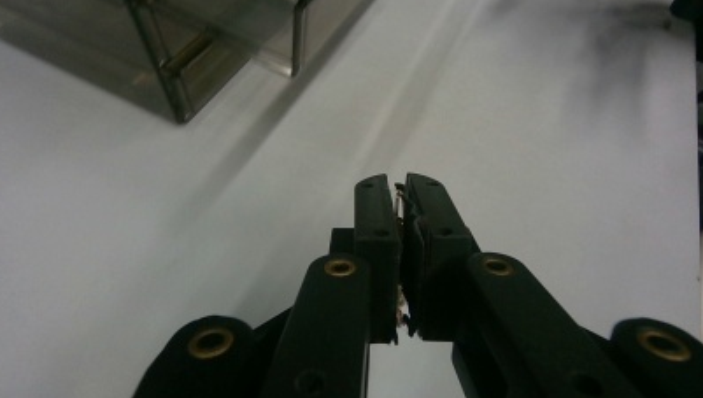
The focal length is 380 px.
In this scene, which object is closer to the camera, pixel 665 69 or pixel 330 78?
pixel 330 78

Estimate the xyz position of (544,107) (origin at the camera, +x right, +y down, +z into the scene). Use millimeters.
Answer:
(128, -60, 247)

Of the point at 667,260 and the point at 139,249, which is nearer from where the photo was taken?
the point at 139,249

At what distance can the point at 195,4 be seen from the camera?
0.461 feet

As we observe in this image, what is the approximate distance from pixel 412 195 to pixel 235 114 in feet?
0.497

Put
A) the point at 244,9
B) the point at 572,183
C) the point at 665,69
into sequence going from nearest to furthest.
1. the point at 244,9
2. the point at 572,183
3. the point at 665,69

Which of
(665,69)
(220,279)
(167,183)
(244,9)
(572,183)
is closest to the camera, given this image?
(244,9)

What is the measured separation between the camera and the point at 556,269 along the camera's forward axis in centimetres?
19.0

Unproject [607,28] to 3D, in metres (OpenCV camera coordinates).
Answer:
(0.209, -0.139, 0.302)

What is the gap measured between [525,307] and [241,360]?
0.045 meters

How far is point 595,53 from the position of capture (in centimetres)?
28.3

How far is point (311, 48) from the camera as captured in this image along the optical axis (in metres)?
0.250

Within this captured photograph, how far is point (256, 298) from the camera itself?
0.167 metres

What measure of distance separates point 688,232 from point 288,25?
240mm

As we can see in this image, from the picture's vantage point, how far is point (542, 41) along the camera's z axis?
11.16 inches

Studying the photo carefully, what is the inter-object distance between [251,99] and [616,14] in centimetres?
31.4

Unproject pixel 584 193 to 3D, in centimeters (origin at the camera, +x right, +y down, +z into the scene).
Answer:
(13.5, -0.3, 21.6)

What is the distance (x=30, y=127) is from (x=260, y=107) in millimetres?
117

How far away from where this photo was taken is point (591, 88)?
263 millimetres

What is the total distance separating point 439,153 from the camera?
8.60 inches

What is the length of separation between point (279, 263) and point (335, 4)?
0.667ft

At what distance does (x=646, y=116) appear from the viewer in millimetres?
255

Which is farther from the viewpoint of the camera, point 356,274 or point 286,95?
point 286,95
